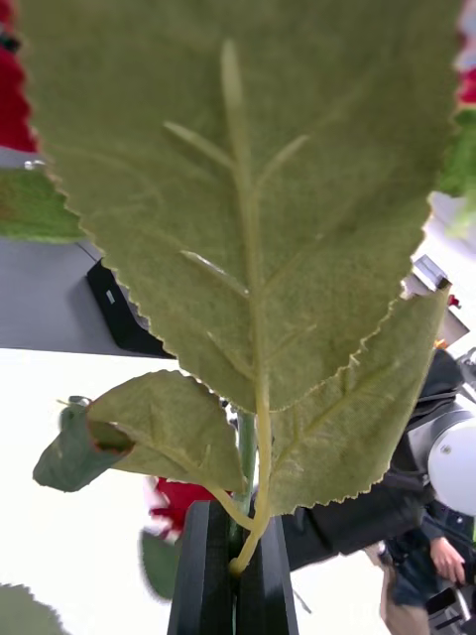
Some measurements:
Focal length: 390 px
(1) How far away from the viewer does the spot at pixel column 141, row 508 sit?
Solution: approx. 0.50 m
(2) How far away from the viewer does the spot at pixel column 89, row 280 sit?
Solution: approx. 2.35 m
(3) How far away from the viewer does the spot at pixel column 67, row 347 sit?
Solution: approx. 1.86 m
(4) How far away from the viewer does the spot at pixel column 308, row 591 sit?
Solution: approx. 0.64 m
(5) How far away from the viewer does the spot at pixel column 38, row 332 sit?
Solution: approx. 1.77 m
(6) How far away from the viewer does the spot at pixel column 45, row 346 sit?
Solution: approx. 1.75 m
